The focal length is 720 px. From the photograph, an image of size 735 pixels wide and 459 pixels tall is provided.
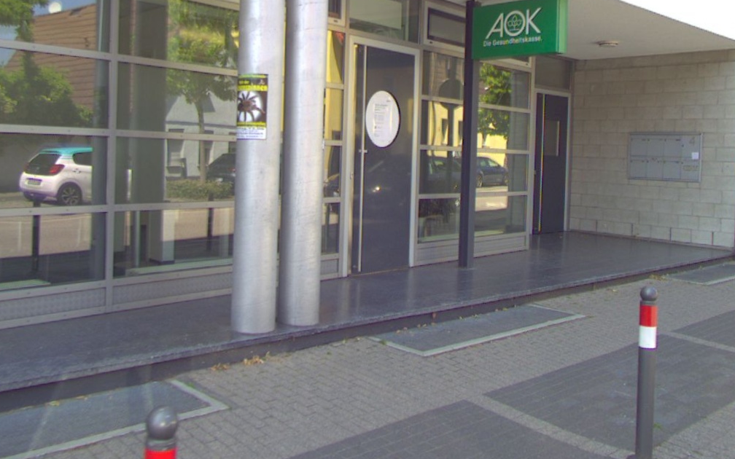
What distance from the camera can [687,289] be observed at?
824cm

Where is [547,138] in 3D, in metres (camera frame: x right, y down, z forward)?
(3.11, -1.54, 12.89)

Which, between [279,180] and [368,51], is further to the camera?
[368,51]

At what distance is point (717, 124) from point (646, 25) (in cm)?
238

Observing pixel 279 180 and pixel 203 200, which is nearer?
pixel 279 180

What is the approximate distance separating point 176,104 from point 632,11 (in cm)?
539

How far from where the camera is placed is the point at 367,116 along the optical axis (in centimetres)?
719

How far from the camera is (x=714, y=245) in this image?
11130 millimetres

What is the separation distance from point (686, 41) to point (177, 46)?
750 centimetres

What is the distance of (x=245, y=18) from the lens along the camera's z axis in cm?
465

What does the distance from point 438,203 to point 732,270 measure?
12.4 ft

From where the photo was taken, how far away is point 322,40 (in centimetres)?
494

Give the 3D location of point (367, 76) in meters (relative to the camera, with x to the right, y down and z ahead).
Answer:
(-0.01, -1.42, 6.90)

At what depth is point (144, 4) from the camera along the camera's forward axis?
6595 millimetres

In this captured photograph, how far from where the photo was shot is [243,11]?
4585 mm

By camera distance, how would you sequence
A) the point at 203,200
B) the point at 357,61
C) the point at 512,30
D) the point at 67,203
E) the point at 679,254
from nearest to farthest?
1. the point at 67,203
2. the point at 203,200
3. the point at 357,61
4. the point at 512,30
5. the point at 679,254

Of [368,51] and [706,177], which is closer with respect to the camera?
[368,51]

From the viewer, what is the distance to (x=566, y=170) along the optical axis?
12456 millimetres

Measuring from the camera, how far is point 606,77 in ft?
39.7

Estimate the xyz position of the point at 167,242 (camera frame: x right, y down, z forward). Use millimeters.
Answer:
(-2540, 168, 9032)

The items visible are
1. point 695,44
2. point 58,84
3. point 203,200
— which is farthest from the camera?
point 695,44

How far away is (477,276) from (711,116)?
18.7 feet

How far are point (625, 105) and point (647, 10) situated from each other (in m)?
3.52
